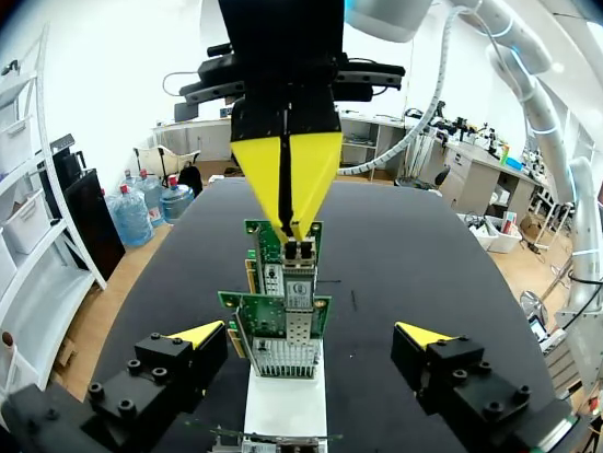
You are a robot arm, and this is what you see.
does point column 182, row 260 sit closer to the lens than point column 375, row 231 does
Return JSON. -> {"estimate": true}
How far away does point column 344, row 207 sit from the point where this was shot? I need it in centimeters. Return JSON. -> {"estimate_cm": 51.8}
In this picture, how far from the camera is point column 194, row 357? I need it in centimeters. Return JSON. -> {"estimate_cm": 6.6}
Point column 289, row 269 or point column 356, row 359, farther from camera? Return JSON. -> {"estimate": "point column 356, row 359"}
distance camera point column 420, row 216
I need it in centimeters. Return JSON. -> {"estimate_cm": 50.8}
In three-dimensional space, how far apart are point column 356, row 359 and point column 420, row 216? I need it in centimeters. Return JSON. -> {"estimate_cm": 40.3}
